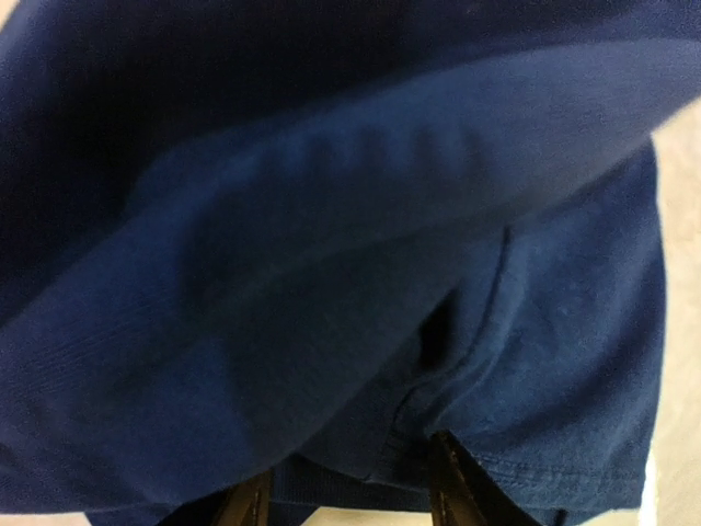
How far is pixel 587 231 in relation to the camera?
8.9 cm

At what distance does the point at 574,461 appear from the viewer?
0.08 m

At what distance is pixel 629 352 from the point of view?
3.59 inches

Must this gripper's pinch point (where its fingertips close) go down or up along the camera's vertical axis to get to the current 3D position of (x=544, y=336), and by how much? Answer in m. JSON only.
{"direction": "up", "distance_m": 0.032}

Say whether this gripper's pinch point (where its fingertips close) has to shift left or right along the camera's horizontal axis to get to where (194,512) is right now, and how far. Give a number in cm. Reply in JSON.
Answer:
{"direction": "left", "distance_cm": 2.9}

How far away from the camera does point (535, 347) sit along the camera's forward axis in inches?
3.42

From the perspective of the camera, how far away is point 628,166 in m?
0.09

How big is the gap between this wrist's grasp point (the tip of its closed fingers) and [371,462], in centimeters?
1.2

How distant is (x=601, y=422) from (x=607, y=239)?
54mm

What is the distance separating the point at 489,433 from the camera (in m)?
0.09

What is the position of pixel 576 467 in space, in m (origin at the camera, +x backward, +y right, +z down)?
(-0.085, 0.068, 0.063)

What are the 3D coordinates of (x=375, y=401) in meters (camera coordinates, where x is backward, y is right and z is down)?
(-0.082, 0.006, 0.033)

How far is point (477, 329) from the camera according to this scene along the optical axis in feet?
0.26

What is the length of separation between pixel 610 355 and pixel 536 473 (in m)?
0.04

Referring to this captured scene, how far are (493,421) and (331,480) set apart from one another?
4.6cm

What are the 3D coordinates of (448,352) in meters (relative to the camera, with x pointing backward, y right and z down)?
(-0.080, 0.023, 0.021)

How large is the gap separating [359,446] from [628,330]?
8.8 centimetres

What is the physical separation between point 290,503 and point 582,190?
120mm

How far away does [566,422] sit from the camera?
0.280 feet

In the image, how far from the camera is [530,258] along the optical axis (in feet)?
0.28

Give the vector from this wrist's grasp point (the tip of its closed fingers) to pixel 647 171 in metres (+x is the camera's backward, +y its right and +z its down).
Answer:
(0.000, 0.098, -0.081)

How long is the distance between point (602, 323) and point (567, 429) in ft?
0.10
